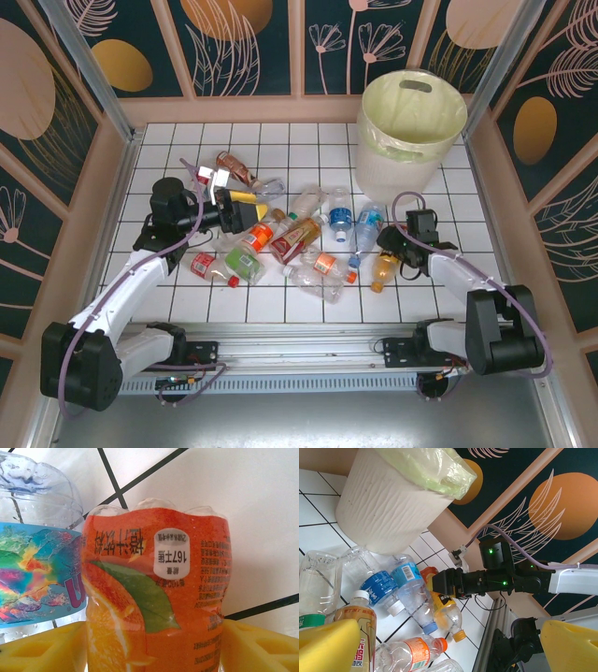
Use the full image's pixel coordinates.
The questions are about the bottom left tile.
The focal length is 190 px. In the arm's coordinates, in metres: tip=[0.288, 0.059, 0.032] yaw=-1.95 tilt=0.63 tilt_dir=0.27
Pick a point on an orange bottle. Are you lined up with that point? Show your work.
Orange bottle: at (154, 602)
Going straight down, the gripper lands at: (153, 629)
Error right in the image ≈ 0.016 m
Error up in the image ≈ 0.020 m
Image right, in the arm's axes = (cos(yaw), sin(yaw)) = (cos(-1.95), sin(-1.95)) = (-0.370, -0.929)
Image up, in the arm's axes = (-sin(yaw), cos(yaw)) = (0.929, -0.370)
Move = error right × image right + error up × image up = 0.016 × (-0.370, -0.929) + 0.020 × (0.929, -0.370) = (0.013, -0.022) m
Target = tip + move = (0.288, 0.059) + (0.013, -0.022) = (0.301, 0.037) m
Length of the move = √(0.013² + (-0.022)²) = 0.026 m
Lined up (within 0.02 m)? 0.026 ≥ 0.02, so no
